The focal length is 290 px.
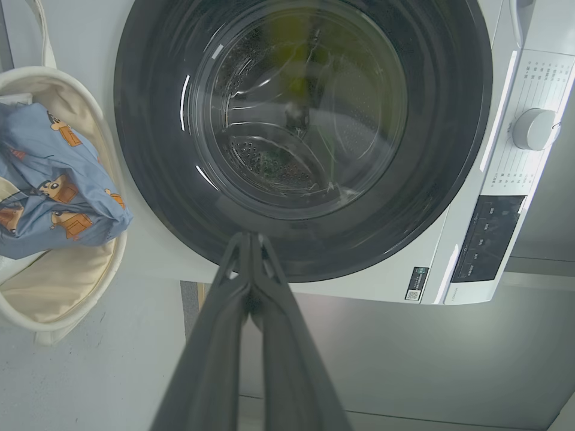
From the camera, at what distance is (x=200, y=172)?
0.426 meters

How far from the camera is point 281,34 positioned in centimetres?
38.7

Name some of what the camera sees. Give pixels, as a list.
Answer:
- door (301, 132)

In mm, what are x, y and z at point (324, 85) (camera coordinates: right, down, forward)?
(52, -183, 415)

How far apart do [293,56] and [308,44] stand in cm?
2.4

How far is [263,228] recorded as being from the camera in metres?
0.445

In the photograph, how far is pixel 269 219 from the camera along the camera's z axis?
445mm

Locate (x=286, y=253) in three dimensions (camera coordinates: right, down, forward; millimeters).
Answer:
(-2, 58, 448)

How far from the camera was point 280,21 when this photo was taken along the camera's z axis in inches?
14.77

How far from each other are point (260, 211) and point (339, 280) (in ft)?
0.612

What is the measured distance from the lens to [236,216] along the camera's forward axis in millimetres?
443

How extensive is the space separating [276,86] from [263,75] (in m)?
0.024

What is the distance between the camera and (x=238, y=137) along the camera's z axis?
0.451 meters

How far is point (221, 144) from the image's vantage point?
44.3 cm
